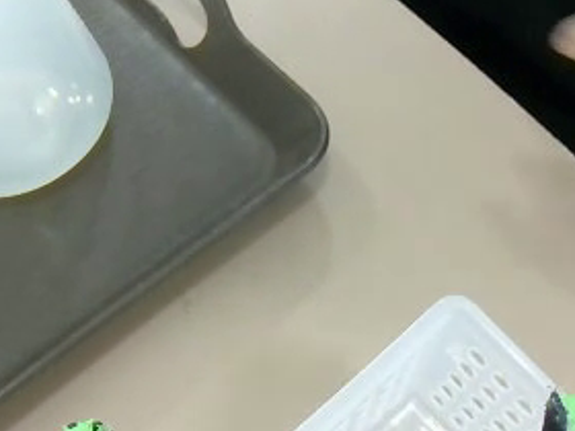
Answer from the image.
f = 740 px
> Tell me how far into the scene the spot at (516, 376) sits, measured from the camera. Give it in inches. No need to be exact. Answer in JSON.
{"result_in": 9}
> Is it the spot at (370, 64) or the spot at (68, 290) that's closer to the camera? Answer in JSON.
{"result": "spot at (68, 290)"}
> Work out how far the spot at (389, 64) is from the camera's viewpoint. Give it in inches. No need to be exact. Answer in JSON.
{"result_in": 15}
